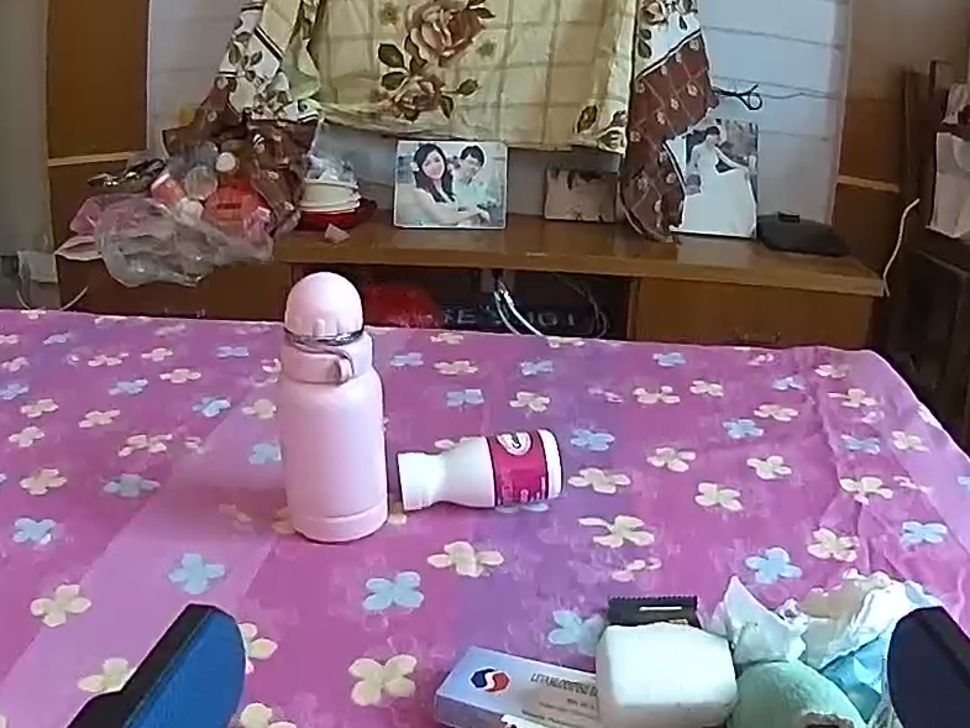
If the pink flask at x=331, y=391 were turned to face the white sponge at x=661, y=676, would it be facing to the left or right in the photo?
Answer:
right
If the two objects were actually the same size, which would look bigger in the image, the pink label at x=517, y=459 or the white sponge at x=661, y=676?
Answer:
the white sponge
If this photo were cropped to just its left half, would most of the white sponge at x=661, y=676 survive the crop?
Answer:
no
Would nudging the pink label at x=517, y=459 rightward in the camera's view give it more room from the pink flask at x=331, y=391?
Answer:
yes
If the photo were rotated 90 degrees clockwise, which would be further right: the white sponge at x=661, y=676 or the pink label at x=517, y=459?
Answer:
the pink label
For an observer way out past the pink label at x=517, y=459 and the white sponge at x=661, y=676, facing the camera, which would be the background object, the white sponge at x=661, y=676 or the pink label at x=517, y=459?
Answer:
the white sponge
